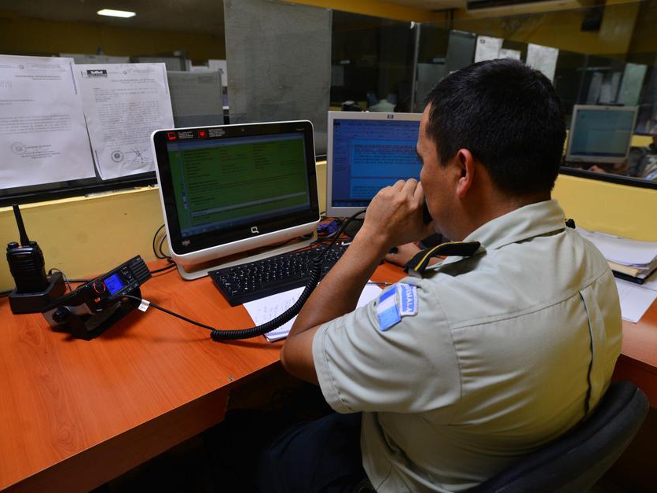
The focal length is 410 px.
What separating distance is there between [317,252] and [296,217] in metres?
0.16

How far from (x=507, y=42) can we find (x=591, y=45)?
2.25 m

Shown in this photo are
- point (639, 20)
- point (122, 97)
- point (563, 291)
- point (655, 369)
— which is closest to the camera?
point (563, 291)

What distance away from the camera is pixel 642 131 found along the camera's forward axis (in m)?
3.06

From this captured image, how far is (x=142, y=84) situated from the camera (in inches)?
49.8

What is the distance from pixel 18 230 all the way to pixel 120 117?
1.38 feet

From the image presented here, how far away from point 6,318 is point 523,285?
120 centimetres

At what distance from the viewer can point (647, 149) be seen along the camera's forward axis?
261 cm

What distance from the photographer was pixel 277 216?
139 centimetres

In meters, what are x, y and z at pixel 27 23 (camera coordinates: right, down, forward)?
(-0.99, -0.73, 1.39)

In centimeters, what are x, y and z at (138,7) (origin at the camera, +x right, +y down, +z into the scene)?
(-64, -80, 141)

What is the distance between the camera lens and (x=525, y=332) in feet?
1.84

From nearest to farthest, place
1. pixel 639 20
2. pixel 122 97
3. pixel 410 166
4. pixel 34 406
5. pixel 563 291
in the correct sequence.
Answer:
pixel 563 291, pixel 34 406, pixel 122 97, pixel 410 166, pixel 639 20

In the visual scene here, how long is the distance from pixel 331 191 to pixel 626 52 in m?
4.33

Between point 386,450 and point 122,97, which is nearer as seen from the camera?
point 386,450

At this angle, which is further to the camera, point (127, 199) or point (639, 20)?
point (639, 20)

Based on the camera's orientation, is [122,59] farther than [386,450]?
Yes

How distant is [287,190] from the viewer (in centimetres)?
140

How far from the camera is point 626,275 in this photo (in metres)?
1.33

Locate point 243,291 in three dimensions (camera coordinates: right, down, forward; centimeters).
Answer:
(-23, 12, 114)

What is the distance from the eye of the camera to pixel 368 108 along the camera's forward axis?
332cm

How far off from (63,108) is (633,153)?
10.3ft

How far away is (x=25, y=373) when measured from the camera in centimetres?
87
